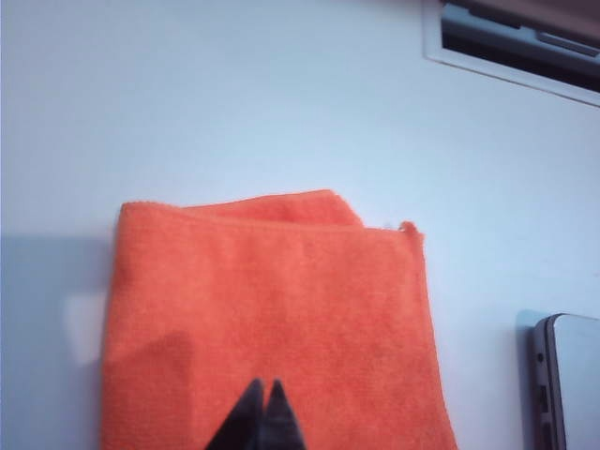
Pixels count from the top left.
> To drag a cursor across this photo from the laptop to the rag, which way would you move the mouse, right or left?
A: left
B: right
A: left
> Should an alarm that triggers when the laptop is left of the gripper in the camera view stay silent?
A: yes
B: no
A: yes
